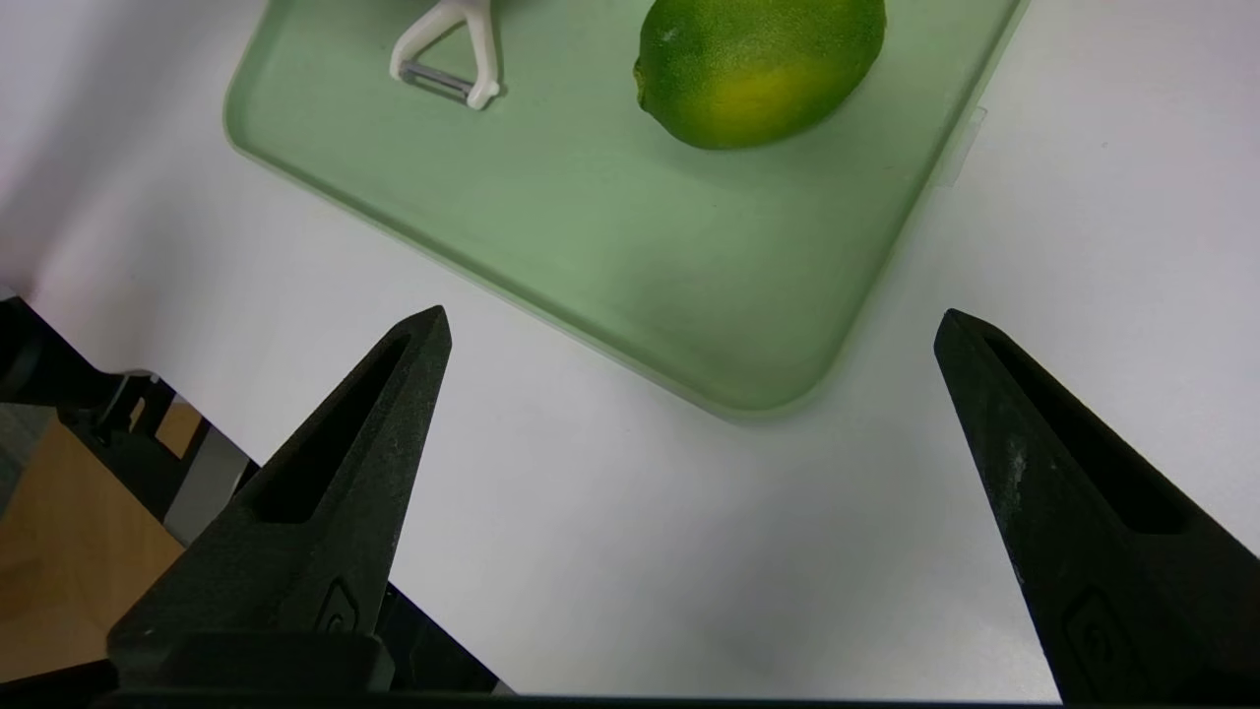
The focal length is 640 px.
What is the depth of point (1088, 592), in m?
0.07
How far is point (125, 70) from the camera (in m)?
0.44
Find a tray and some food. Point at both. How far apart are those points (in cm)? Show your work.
Tray: pixel (693, 254), depth ≈ 25.9 cm
Food: pixel (750, 65), depth ≈ 20.1 cm
Difference in the image plane ≈ 5.2 cm
Depth difference = 25.9 − 20.1 = 5.8 cm
Total distance = √(difference in the image plane² + depth difference²) = √(5.2² + 5.8²) = 7.8 cm
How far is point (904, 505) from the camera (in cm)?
21.9
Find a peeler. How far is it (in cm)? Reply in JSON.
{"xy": [474, 92], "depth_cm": 30.8}
